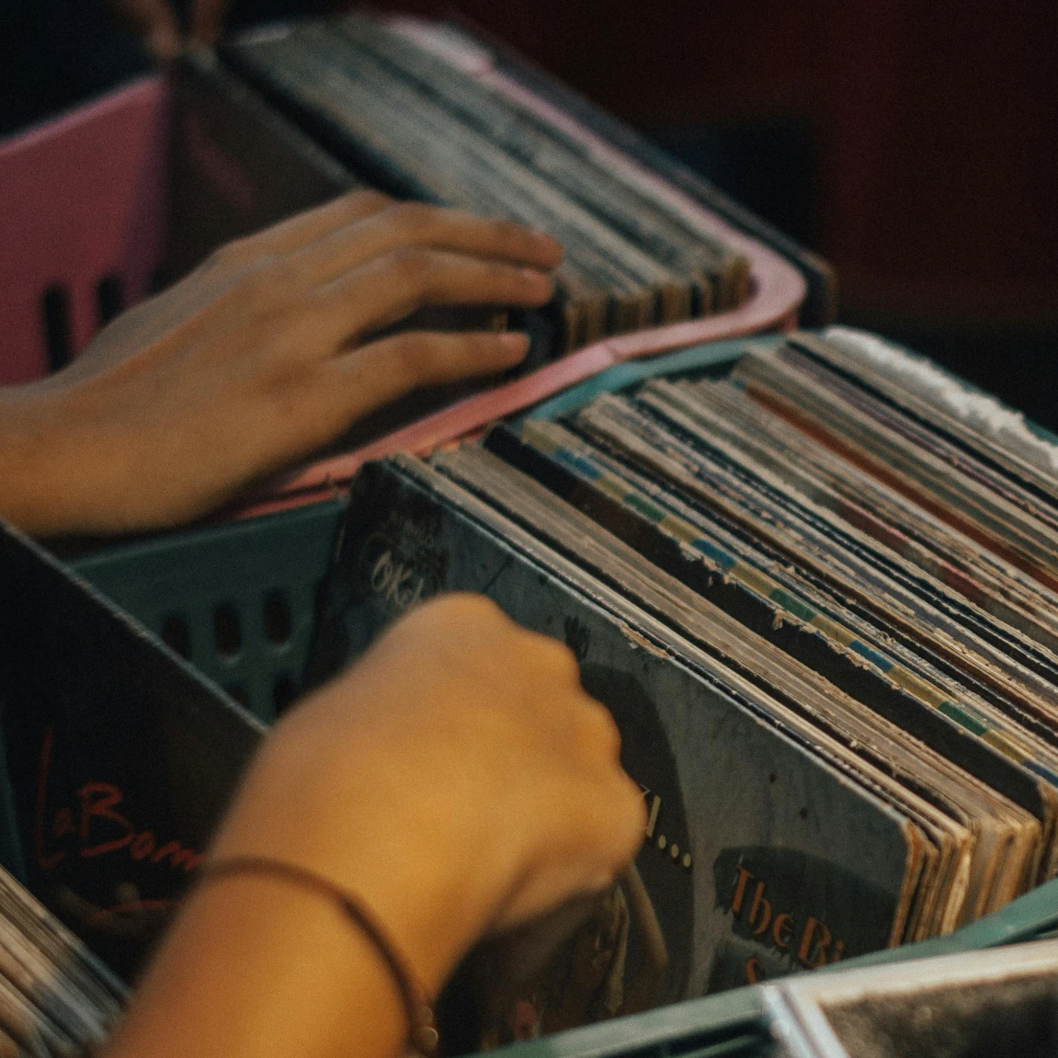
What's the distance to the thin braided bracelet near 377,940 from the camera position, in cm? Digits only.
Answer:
61.4
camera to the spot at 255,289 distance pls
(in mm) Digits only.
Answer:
892
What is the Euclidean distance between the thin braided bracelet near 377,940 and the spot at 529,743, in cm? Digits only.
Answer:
6.9
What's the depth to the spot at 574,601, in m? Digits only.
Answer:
0.766
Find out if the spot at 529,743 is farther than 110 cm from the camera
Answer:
no
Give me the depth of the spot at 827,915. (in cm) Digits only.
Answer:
72.3
